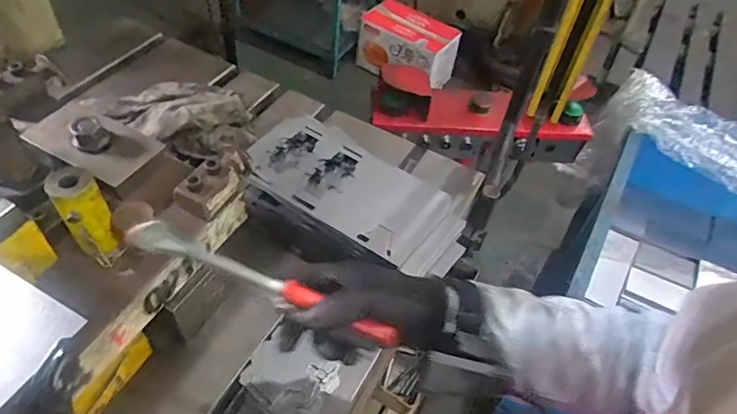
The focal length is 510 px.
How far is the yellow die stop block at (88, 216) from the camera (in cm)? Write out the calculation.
Opposite edges: (58, 169), (113, 264)
True size: about 10.9 cm
Size in the image = sqrt((113 - 58)^2 + (264 - 169)^2) = 110 px
Distance = focal length * true size / size in the image = 510 * 10.9 / 110 = 50.5 cm
